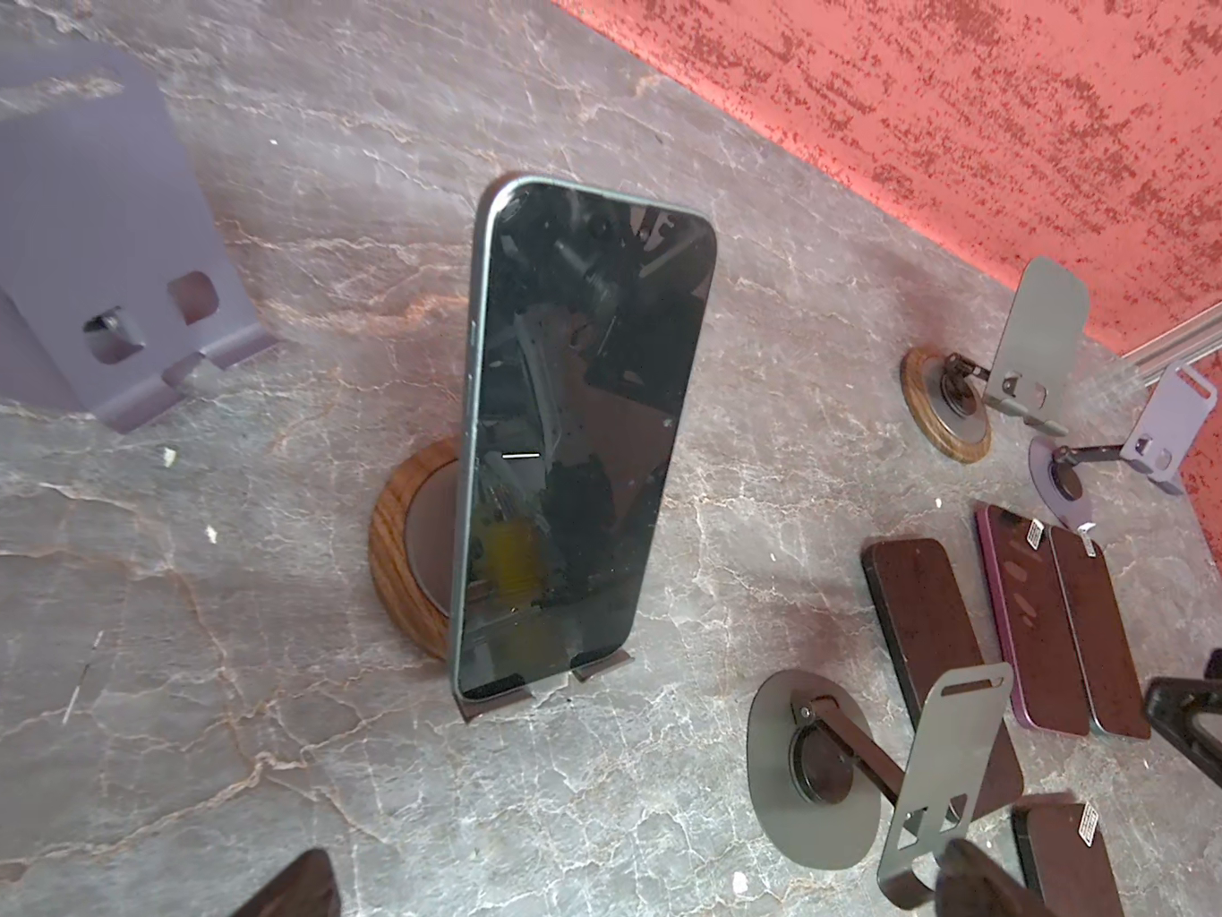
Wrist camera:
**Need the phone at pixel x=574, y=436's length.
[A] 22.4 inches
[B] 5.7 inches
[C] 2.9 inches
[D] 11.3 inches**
B

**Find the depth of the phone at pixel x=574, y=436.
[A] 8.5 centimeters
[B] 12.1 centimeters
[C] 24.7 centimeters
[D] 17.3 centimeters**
D

